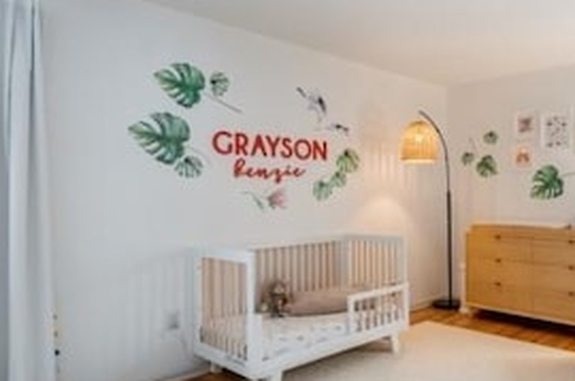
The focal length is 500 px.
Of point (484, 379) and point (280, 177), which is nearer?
point (484, 379)

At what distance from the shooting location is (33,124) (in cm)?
289

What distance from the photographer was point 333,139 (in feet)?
14.0

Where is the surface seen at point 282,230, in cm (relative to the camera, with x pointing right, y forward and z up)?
(2, 396, -32)

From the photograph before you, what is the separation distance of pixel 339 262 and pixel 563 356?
188 cm

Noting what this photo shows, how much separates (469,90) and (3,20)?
12.7ft

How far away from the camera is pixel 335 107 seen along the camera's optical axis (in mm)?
4277

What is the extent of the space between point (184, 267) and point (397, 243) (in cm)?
155

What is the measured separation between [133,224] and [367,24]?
1992mm

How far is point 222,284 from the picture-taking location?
3540 millimetres

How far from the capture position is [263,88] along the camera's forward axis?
3836 mm

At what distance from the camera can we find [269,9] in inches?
130

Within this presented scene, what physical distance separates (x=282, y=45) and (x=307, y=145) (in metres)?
0.79

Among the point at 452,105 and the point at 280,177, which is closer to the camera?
the point at 280,177

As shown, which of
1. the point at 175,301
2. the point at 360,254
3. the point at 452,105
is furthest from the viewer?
the point at 452,105

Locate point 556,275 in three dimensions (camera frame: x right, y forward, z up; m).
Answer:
(2.26, 3.75, -0.71)

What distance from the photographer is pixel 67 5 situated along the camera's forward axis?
3.10 metres

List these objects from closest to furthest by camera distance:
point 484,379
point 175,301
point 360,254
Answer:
point 484,379 < point 175,301 < point 360,254

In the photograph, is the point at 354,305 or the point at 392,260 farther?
the point at 392,260

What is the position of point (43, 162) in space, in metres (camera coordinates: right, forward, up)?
(-1.16, 2.89, 0.14)

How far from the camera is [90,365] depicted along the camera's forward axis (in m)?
3.13

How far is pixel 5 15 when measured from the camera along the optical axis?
9.35 ft

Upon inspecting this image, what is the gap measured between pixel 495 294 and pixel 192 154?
9.31ft
